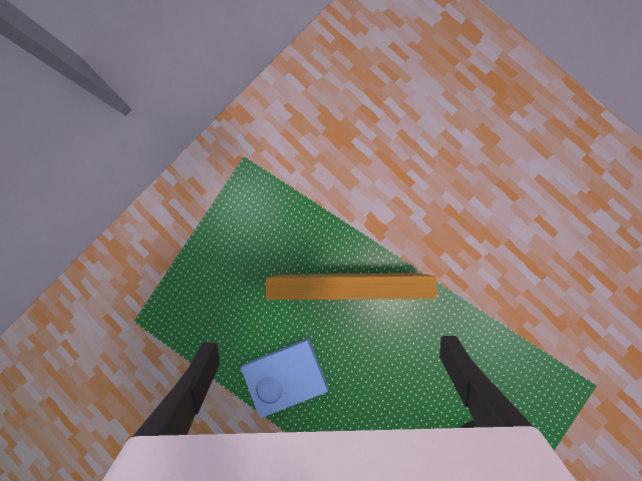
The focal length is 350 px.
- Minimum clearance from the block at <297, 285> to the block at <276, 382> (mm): 70 mm
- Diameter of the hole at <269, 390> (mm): 40 mm
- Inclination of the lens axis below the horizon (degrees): 85 deg
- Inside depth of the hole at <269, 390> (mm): 7 mm
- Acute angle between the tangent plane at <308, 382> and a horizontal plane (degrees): 0 deg
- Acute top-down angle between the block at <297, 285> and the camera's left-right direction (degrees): 1 deg
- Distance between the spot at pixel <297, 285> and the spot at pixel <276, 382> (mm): 187 mm
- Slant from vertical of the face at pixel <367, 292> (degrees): 90 deg
